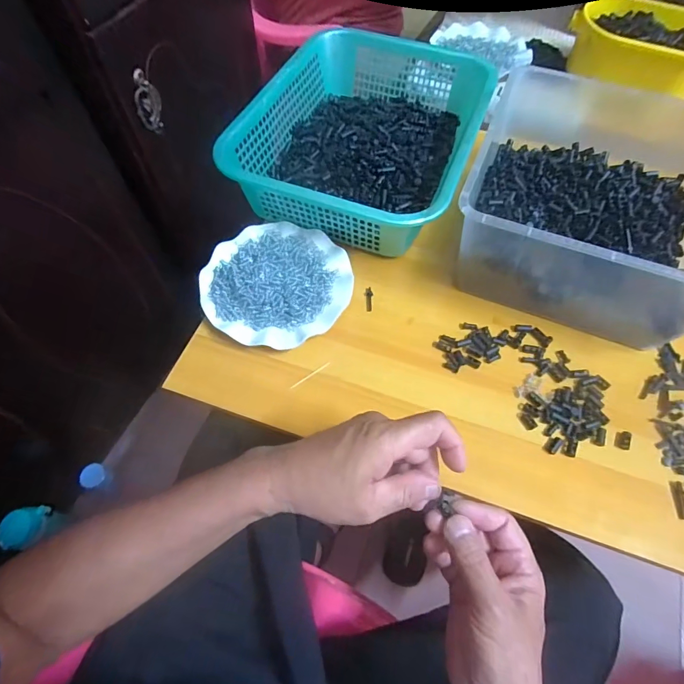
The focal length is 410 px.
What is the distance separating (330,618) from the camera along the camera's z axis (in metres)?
0.494

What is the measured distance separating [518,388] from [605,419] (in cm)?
9.1

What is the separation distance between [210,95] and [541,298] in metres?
0.655

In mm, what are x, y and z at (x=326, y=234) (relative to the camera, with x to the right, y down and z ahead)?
(-21, -142, 541)

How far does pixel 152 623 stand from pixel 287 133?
64.4 centimetres

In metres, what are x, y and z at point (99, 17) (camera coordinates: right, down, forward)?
(-0.295, -0.395, 0.495)

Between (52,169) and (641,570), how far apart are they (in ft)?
4.120

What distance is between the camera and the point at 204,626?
39.2 cm

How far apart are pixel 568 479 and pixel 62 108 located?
2.476 feet

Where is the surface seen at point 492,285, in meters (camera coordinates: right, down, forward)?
(0.188, -0.071, 0.508)

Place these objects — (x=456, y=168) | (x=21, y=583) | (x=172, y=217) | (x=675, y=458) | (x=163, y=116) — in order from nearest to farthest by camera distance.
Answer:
(x=21, y=583)
(x=675, y=458)
(x=456, y=168)
(x=163, y=116)
(x=172, y=217)

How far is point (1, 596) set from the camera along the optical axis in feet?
0.890

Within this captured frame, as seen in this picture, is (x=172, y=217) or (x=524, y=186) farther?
(x=172, y=217)

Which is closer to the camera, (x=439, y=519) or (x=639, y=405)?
(x=439, y=519)

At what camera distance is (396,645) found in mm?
393

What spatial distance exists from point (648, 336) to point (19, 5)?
0.804 m

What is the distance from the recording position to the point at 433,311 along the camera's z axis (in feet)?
1.667

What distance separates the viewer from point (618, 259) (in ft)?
1.226

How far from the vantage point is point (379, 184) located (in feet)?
1.734

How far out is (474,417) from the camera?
17.69 inches

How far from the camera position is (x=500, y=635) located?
0.844 ft

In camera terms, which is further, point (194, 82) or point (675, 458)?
point (194, 82)

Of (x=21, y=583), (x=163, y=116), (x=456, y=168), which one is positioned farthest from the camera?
(x=163, y=116)
